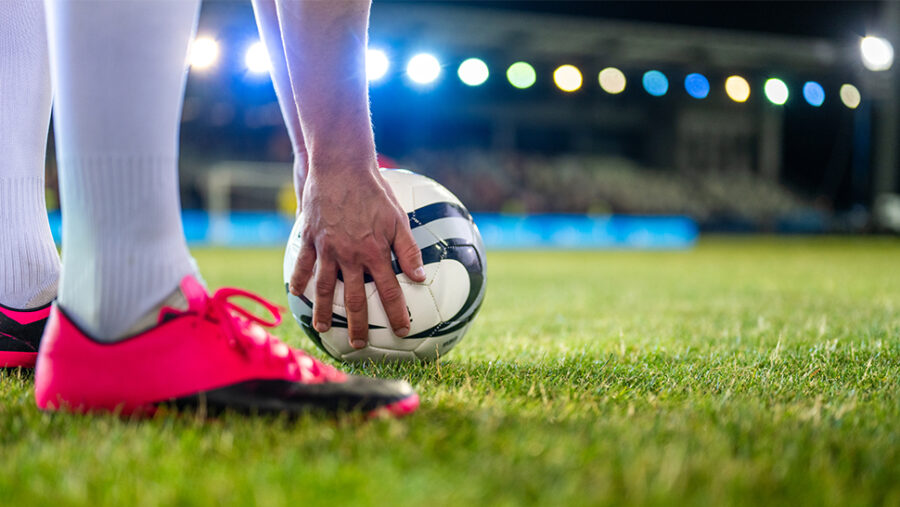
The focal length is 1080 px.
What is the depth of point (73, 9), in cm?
81.7
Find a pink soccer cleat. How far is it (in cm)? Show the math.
Location: (200, 366)
Edge pixels: (38, 354), (410, 387)
Span in pixels = sqrt((410 - 38)^2 + (387 - 354)^2) = 373 px
True span ≈ 29.1 cm
Distance = focal length * true span / span in pixels = 1080 * 29.1 / 373 = 84.3 cm
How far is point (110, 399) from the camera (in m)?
0.84
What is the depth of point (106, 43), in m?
0.82
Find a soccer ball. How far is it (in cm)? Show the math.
Location: (422, 299)
Edge pixels: (334, 357), (470, 217)
Span in pixels = sqrt((470 - 334)^2 + (357 - 217)^2) = 195 px
True span ≈ 21.2 cm
Distance = focal length * true span / span in pixels = 1080 * 21.2 / 195 = 117.4 cm
